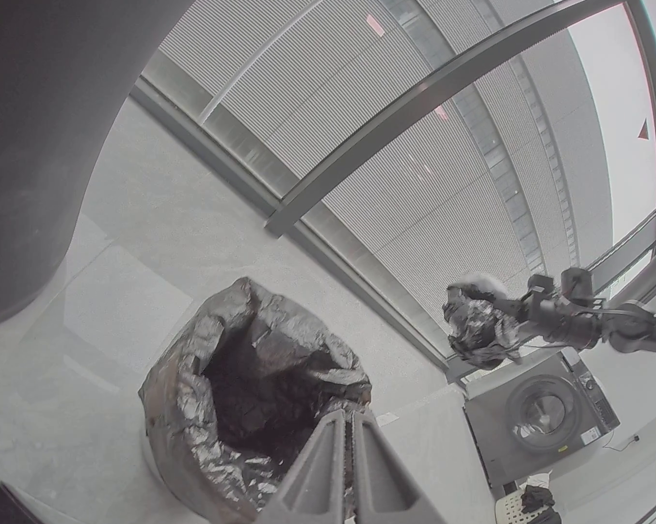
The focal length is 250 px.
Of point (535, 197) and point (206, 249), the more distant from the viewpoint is point (535, 197).
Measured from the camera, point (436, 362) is 51.4 in away.
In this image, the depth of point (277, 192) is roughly 34.0 in.
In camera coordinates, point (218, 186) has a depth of 28.6 in.
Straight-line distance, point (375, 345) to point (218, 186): 30.0 in.
